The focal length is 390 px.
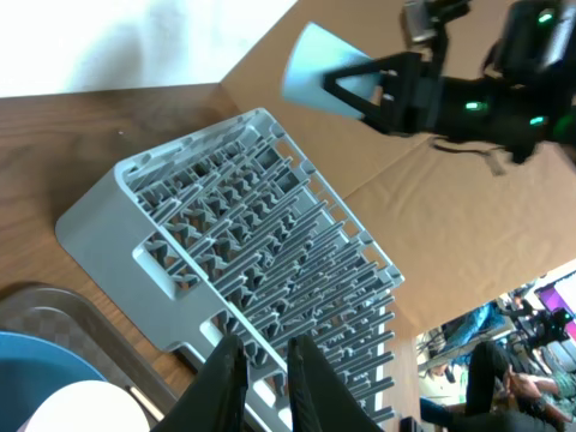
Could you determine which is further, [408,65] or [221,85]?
[221,85]

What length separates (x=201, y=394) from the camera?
64 millimetres

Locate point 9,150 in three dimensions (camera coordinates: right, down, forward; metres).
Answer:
(-0.290, -0.068, 0.387)

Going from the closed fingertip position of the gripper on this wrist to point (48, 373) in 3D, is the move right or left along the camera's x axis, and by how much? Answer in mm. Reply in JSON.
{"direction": "left", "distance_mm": 165}

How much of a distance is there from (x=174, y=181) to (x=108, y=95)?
17.8 cm

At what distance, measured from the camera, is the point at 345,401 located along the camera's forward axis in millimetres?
63

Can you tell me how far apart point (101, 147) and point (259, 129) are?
0.346 m

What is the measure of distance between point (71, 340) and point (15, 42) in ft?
0.962

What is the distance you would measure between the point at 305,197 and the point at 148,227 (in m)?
0.473

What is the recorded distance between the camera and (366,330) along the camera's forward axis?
0.613 meters

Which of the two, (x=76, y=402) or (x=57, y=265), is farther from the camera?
(x=57, y=265)

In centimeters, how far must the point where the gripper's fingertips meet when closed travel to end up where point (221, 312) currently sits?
28.6

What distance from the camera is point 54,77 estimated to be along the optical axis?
45.9cm

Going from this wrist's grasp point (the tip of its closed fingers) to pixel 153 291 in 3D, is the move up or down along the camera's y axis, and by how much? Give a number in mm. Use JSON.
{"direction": "down", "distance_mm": 38}

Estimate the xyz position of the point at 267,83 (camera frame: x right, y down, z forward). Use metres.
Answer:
(-0.050, -0.308, 0.906)

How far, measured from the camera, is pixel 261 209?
69.1 cm

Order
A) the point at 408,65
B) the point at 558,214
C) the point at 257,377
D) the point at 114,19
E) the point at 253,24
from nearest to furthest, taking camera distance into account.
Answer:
the point at 408,65
the point at 257,377
the point at 114,19
the point at 253,24
the point at 558,214

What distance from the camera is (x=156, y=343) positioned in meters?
0.388

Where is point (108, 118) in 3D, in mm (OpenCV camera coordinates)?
(-258, -140, 545)

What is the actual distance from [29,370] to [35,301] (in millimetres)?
72

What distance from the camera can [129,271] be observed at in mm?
367

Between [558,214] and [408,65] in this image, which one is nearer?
[408,65]

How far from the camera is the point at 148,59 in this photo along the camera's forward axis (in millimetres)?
591

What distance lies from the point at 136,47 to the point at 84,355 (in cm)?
41.7

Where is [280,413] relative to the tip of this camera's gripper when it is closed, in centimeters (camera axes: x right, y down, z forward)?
(-0.2, 16.4, 29.5)

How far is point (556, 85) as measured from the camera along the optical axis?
354 mm

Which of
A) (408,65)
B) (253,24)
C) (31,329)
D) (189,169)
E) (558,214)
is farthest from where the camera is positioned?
(558,214)
